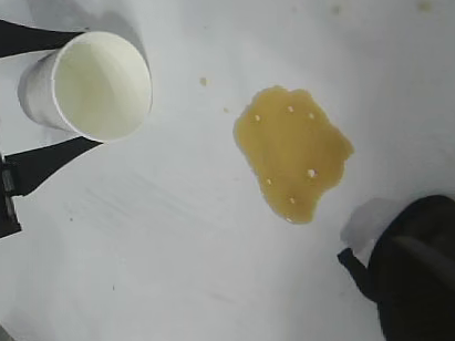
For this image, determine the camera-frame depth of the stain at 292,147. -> 30 cm
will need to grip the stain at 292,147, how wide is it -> 6 cm
